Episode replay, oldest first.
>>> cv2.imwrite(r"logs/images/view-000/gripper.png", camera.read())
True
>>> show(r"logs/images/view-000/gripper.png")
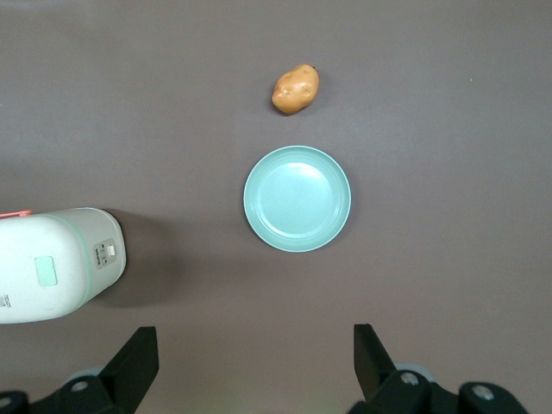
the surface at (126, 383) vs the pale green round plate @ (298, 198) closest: surface at (126, 383)
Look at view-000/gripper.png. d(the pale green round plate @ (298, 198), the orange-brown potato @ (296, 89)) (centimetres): 20
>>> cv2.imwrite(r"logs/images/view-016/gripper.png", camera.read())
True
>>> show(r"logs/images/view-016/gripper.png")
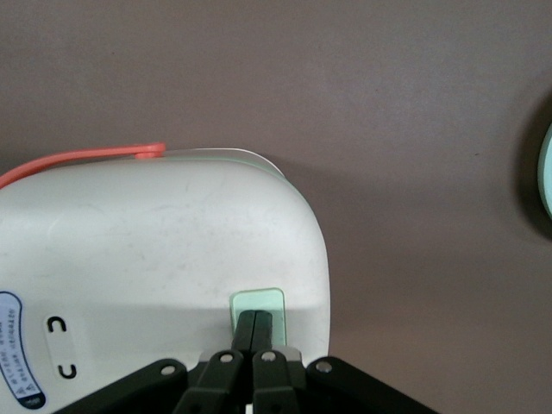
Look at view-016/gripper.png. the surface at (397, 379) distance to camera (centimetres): 39
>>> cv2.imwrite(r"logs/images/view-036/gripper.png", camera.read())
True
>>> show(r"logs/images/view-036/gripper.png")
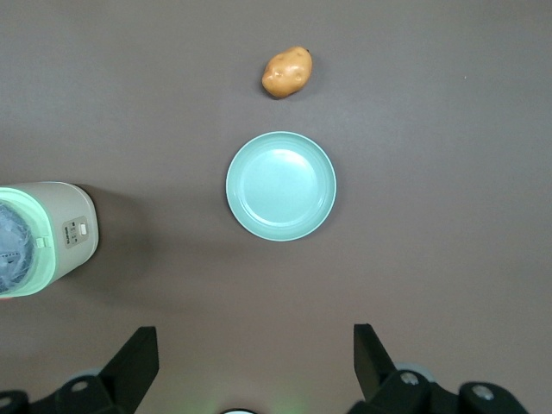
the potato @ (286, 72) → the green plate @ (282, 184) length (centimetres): 19
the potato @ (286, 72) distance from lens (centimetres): 54
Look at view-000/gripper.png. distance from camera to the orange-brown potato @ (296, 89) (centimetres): 57
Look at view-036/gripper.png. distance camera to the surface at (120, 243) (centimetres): 64
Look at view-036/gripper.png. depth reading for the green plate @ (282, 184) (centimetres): 61
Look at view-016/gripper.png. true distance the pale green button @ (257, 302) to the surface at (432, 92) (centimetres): 28
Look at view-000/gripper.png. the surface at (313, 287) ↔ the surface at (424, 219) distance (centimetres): 25
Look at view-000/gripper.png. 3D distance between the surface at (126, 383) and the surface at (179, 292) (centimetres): 59
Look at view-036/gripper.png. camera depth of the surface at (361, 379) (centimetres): 12
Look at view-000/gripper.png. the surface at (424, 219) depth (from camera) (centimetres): 64
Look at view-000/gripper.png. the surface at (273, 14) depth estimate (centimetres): 61
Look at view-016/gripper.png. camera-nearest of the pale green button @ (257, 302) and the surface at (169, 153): pale green button @ (257, 302)
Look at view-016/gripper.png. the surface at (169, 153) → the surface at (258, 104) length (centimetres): 10
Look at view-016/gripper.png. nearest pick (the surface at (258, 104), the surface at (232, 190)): surface at (232, 190)
